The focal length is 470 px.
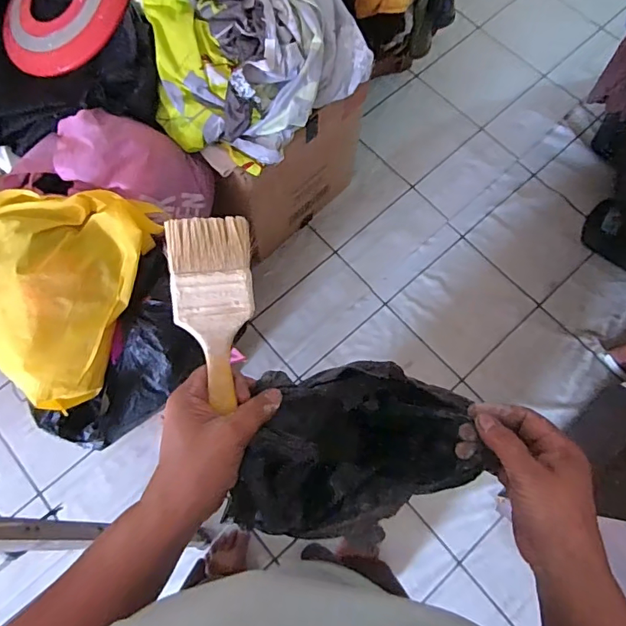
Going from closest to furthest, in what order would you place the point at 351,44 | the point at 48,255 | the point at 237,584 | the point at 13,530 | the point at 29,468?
the point at 237,584
the point at 13,530
the point at 48,255
the point at 351,44
the point at 29,468

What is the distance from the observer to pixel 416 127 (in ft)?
4.99

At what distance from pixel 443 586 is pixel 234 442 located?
3.553ft

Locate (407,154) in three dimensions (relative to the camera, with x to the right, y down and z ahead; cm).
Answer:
(30.7, -51.6, 149.4)

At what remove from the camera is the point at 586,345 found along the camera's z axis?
135.1 cm

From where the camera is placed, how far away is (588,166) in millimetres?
1526

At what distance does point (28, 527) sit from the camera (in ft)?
2.10

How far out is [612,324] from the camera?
1385 mm

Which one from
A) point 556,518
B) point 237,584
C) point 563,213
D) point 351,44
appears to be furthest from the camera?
point 563,213

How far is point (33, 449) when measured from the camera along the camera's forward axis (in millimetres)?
1229

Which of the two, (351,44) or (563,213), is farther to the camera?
(563,213)

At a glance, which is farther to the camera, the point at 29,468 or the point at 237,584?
the point at 29,468

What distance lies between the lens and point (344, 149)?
1214 millimetres

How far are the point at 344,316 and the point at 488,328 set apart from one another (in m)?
0.41

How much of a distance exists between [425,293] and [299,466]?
41.59 inches

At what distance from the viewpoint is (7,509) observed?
1.20 m

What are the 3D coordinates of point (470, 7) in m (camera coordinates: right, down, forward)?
(0.599, -1.166, 1.718)

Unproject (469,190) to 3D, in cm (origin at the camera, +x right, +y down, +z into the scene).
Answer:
(49.9, -39.4, 148.0)

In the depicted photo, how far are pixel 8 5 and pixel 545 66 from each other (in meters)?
1.61

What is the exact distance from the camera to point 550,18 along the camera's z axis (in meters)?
1.72

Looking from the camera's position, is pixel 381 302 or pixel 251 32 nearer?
pixel 251 32

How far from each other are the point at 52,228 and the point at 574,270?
136.9 cm

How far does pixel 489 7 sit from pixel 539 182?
80.4 centimetres
